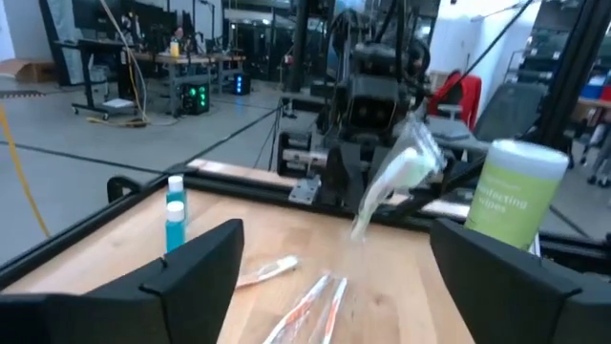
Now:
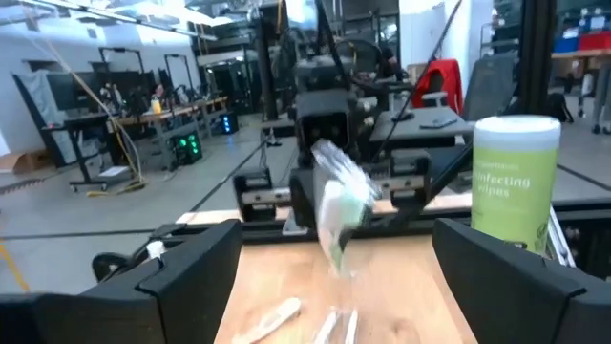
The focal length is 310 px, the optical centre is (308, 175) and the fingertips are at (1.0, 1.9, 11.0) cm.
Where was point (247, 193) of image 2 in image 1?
[288, 150]
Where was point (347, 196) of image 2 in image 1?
[422, 162]
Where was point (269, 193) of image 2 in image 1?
[308, 155]
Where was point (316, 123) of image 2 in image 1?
[366, 104]
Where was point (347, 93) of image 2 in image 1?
[398, 84]
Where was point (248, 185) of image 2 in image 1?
[290, 144]
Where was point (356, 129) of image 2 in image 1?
[397, 118]
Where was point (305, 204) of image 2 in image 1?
[337, 173]
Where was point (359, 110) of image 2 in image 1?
[406, 102]
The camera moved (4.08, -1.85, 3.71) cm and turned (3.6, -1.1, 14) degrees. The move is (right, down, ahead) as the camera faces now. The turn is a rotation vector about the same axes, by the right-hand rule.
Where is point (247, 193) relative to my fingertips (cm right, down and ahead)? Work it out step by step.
Match in image 1: (288, 150)
Lens distortion: small
Without the rotation = (288, 150) rotated by (-3.6, 1.1, -14) degrees = (291, 174)
Disparity in x = 291 - 247 = 44 px
Pixels from centre = 291 - 308 = -17 px
Depth = (focal length × move right - pixels from centre × move ahead) / disparity = (310 × 4.08 - (-17) × 3.71) / 44 = (1264.8 - (-63.07)) / 44 = 1327.87 / 44 = 30.2 cm
Right of the camera = (x - centre x) × depth / focal length = (247 - 308) × 30.2 / 310 = -5.9 cm
Down from the camera = (y - centre y) × depth / focal length = (193 - 175) × 30.2 / 310 = 1.8 cm
Offset = (right, down, depth) - fingertips = (-5.9, 1.8, 30.2) - (1.0, 1.9, 11.0) = (-6.9, -0.1, 19.2) cm
If I closed now, would that point be between the fingertips? no
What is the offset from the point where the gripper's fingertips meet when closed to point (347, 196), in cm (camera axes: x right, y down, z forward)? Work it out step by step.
Match in image 1: (422, 162)
Lens distortion: small
Without the rotation = (422, 162) rotated by (-3.6, 1.1, -14) degrees = (424, 153)
Disparity in x = 424 - 347 = 77 px
Pixels from centre = 424 - 308 = 116 px
Depth = (focal length × move right - pixels from centre × move ahead) / disparity = (310 × 4.08 - 116 × 3.71) / 77 = (1264.8 - 430.36) / 77 = 834.44 / 77 = 10.8 cm
Right of the camera = (x - centre x) × depth / focal length = (347 - 308) × 10.8 / 310 = 1.4 cm
Down from the camera = (y - centre y) × depth / focal length = (196 - 175) × 10.8 / 310 = 0.7 cm
Offset = (right, down, depth) - fingertips = (1.4, 0.7, 10.8) - (1.0, 1.9, 11.0) = (0.4, -1.2, -0.2) cm
If I closed now, would that point be between the fingertips? maybe
